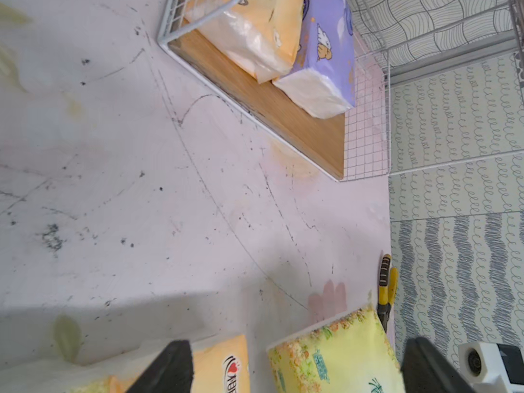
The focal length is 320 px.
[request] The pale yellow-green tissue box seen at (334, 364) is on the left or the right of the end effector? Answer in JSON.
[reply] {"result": "right"}
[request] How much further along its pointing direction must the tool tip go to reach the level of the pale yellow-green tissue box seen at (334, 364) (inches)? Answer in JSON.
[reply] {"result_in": 3.5}
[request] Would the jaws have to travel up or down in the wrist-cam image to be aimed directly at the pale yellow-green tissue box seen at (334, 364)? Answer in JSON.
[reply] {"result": "down"}
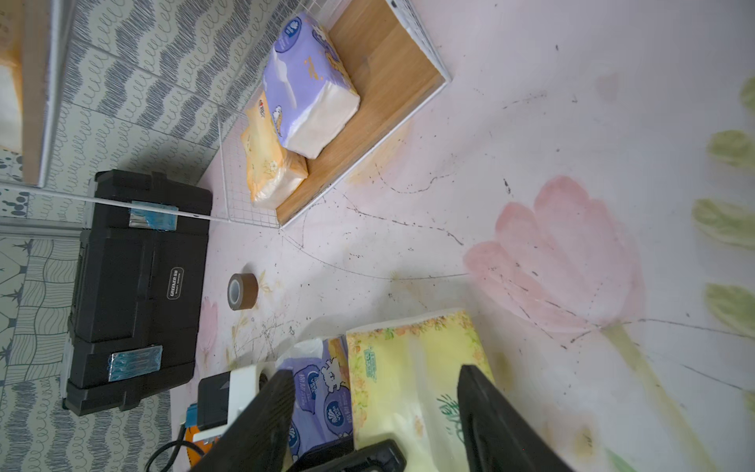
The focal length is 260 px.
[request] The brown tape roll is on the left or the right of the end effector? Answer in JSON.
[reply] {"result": "left"}
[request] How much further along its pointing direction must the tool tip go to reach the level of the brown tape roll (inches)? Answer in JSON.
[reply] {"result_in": 11.1}
